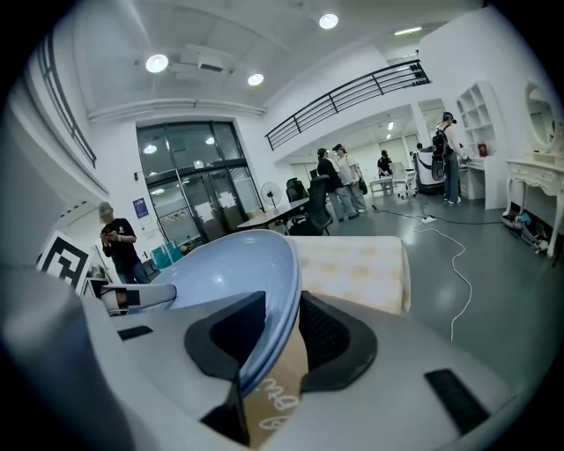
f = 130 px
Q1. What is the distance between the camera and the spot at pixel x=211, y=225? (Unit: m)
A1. 3.770m

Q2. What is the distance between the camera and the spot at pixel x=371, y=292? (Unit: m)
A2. 0.180m

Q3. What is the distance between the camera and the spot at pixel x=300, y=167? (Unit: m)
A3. 6.681m

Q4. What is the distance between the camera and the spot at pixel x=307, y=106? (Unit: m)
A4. 3.549m

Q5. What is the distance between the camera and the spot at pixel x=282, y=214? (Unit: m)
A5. 1.423m

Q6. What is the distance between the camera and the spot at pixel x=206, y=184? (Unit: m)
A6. 3.733m

